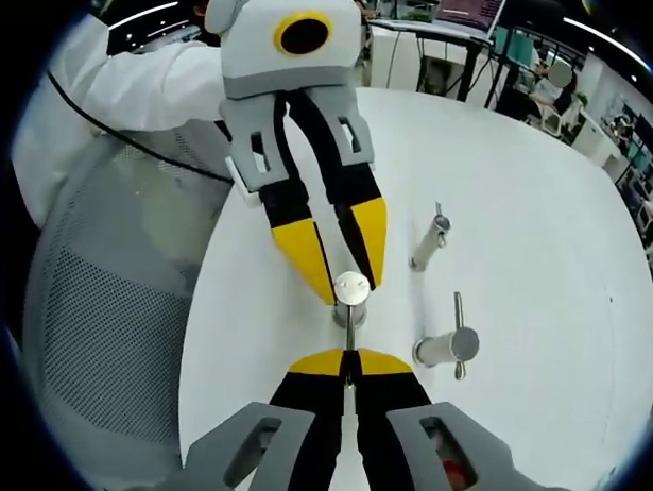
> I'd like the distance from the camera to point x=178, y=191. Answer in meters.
Roughly 0.22 meters from the viewpoint.
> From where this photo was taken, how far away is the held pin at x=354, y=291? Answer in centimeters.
Roughly 12 centimeters from the viewpoint.
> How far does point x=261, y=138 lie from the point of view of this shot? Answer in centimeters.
It's about 11 centimeters away.
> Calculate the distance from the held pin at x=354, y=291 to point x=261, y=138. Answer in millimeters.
Around 97 millimeters, point to point.
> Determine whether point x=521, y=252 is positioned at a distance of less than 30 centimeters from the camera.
Yes
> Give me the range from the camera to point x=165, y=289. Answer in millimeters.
Around 199 millimeters.
